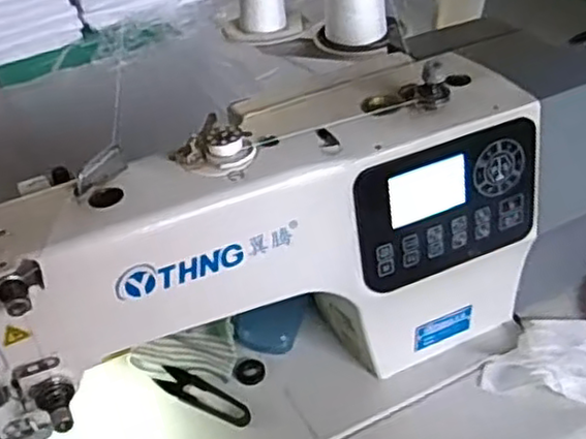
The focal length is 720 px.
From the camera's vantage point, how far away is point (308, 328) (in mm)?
656

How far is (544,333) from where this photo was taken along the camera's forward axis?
624mm

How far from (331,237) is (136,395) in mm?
242

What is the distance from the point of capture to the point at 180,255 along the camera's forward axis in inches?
17.93

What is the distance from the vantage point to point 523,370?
0.588 metres

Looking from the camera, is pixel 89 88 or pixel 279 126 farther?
pixel 89 88

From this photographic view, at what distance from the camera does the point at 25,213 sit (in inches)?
17.62

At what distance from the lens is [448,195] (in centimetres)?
51.2

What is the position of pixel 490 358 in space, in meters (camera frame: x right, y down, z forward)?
(0.168, 0.118, 0.606)

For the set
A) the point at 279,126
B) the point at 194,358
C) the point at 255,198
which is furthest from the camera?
the point at 194,358

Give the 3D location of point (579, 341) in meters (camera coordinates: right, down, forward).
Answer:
(0.247, 0.105, 0.615)

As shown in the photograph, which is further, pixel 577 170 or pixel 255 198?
pixel 577 170

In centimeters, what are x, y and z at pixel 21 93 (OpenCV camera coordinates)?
(-95.9, -44.5, 254.5)

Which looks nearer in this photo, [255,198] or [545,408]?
[255,198]

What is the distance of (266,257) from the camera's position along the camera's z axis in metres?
0.480

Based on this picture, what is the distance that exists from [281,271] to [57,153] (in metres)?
2.268

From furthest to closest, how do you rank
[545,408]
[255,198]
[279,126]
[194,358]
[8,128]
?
[8,128]
[194,358]
[545,408]
[279,126]
[255,198]

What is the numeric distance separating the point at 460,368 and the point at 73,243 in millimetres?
348

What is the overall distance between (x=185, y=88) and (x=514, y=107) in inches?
94.60

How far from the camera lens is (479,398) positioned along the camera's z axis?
0.583 metres

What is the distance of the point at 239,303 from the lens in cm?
49.3

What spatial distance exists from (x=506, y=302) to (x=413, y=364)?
10.0cm

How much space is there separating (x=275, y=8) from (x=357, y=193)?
532 millimetres
